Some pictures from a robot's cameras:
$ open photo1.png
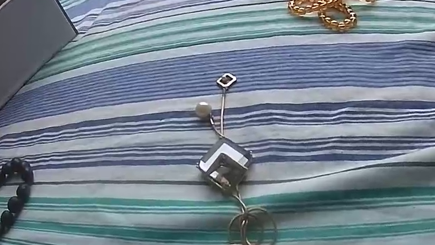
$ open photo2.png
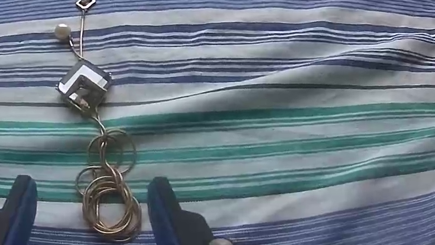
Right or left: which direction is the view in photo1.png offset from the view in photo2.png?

left

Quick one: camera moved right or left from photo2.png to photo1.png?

left

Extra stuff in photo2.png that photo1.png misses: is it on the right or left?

right

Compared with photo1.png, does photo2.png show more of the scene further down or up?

down

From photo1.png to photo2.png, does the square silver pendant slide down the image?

no

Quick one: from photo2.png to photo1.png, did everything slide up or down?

down

